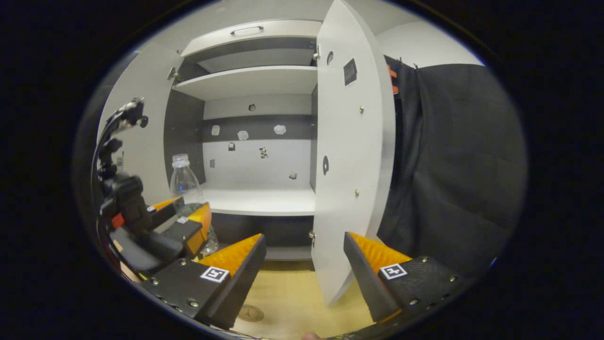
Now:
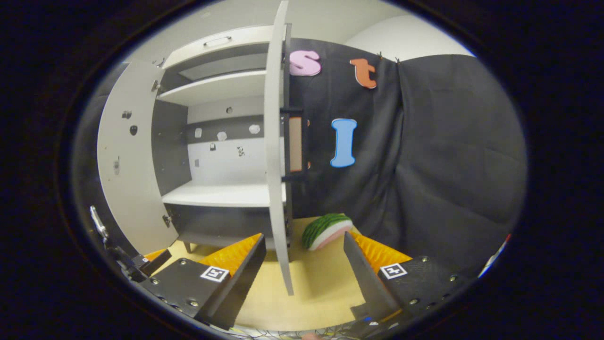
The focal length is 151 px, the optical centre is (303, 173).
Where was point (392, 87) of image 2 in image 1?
[412, 93]
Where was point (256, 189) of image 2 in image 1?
[279, 195]
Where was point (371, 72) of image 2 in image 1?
[393, 77]
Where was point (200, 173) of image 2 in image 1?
[216, 174]
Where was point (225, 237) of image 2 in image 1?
hidden
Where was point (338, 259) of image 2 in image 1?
hidden
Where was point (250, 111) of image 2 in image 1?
[276, 110]
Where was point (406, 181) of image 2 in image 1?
[423, 188]
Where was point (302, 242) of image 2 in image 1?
hidden
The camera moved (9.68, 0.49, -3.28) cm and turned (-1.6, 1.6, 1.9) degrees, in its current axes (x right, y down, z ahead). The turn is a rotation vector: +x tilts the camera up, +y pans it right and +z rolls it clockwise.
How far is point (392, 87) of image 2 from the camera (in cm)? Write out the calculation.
In image 1: (412, 93)
Lens distortion: too large to triangulate
Depth ≈ 67.8 cm
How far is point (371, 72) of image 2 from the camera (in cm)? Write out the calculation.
In image 1: (393, 77)
Lens distortion: too large to triangulate
Depth ≈ 65.0 cm
